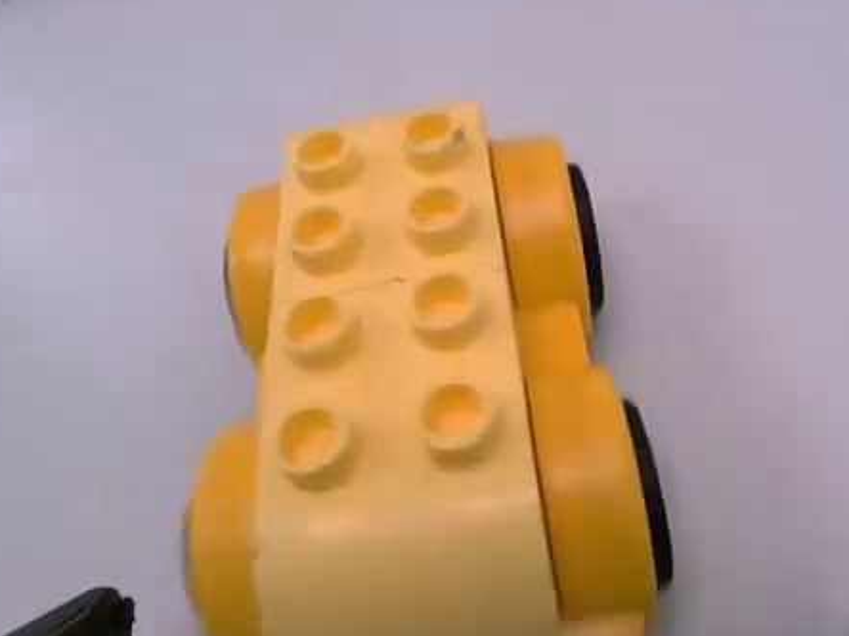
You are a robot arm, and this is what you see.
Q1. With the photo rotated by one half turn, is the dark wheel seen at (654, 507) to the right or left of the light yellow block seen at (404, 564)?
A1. left

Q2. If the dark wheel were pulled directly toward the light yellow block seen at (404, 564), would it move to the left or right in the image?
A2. left

